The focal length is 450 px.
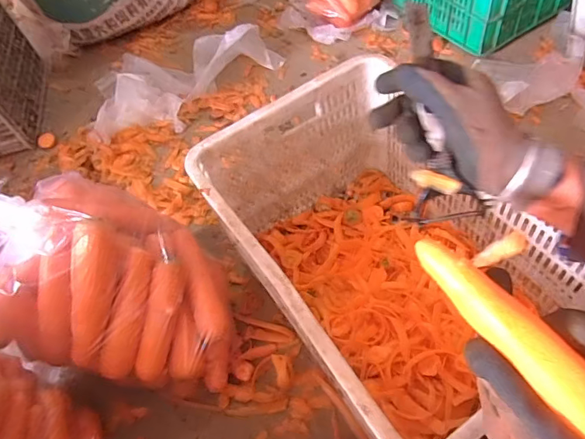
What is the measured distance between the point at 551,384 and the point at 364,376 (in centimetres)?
43.5

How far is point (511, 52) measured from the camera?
3.507ft

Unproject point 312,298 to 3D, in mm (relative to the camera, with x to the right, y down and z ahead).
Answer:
(36, 134, 750)

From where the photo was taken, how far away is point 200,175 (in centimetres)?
65.1

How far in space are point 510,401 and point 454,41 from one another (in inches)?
42.44

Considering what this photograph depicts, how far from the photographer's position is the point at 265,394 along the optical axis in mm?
710

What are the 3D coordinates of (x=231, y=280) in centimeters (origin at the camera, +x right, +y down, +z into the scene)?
(-11.1, 11.6, 84.7)

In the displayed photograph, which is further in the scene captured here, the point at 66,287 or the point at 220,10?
the point at 220,10

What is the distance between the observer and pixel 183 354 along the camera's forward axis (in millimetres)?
672

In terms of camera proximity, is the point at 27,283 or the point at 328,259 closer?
the point at 27,283

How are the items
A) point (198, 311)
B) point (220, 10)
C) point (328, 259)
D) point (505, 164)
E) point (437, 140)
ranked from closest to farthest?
point (505, 164), point (437, 140), point (198, 311), point (328, 259), point (220, 10)

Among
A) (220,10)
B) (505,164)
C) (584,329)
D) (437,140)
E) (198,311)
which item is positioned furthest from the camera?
(220,10)

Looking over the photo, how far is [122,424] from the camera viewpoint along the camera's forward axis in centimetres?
72.8

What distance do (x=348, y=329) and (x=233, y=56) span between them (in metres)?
0.800

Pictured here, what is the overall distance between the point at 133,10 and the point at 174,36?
0.114 metres

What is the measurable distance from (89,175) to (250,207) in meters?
0.443

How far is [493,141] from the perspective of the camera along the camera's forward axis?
0.325m

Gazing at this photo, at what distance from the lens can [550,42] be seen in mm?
1057

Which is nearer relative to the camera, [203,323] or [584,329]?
[584,329]

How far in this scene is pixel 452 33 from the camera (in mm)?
1113

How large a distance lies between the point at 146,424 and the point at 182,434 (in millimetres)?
61

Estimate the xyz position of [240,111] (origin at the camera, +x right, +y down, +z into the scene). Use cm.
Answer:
(-12.0, -25.7, 110.5)

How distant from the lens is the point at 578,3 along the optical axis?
0.896 meters
